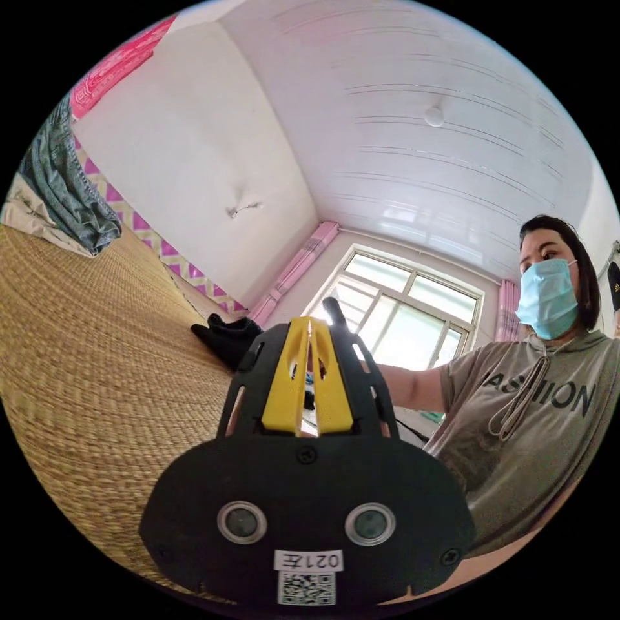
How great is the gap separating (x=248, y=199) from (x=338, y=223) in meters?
1.669

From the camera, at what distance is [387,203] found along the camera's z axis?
217.7cm

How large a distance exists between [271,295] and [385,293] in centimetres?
167.4

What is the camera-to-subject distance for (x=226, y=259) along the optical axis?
7.072ft

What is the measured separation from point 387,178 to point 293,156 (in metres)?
1.421

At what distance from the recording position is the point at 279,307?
272.5cm

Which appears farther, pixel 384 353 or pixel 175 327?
pixel 384 353

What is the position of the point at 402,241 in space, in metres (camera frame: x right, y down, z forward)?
(1.470, -1.173, 2.582)

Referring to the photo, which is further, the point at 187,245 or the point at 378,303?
the point at 378,303

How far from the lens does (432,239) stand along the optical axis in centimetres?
221.1

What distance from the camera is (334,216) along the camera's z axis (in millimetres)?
2946

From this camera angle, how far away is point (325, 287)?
274.8 cm

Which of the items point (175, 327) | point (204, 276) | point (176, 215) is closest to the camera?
point (175, 327)

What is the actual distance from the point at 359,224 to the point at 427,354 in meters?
2.284

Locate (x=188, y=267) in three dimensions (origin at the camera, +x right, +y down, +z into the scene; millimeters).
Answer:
(-1416, -537, 1788)

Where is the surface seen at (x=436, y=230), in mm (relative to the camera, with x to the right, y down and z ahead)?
(1759, -1181, 2048)

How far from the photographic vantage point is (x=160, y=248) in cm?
143.3

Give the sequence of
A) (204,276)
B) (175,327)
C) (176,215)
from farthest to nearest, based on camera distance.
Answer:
(204,276) → (176,215) → (175,327)

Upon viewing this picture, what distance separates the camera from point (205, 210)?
165.2 cm

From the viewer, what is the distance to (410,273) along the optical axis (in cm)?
258.4

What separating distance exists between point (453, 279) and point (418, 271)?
568mm

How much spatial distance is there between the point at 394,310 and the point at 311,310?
119.6cm

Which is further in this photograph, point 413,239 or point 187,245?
point 413,239
